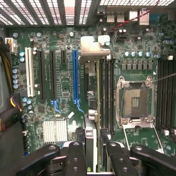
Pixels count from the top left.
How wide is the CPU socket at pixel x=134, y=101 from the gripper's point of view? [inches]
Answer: Just about 3.0 inches.
